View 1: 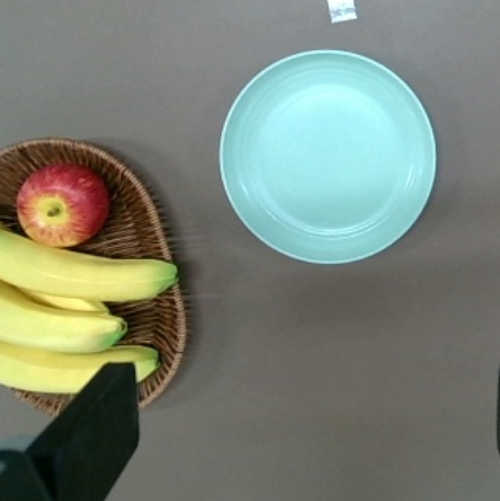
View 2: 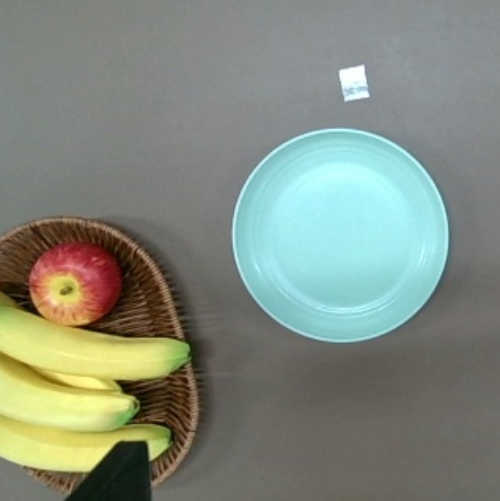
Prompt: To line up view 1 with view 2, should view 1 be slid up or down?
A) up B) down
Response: B

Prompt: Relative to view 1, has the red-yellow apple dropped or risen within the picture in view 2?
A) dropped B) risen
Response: A

